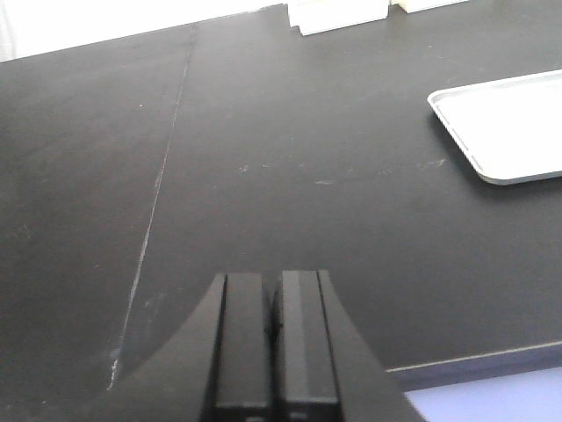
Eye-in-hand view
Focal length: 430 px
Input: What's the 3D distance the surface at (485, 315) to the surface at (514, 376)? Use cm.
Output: 3.3 centimeters
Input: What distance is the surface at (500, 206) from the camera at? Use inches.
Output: 11.9 inches
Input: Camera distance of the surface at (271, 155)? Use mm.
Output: 409 millimeters
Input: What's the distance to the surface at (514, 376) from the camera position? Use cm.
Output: 22.7 centimeters
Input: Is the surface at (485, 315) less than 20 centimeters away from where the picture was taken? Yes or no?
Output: no
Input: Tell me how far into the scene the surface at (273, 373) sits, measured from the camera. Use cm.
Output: 8.5 centimeters
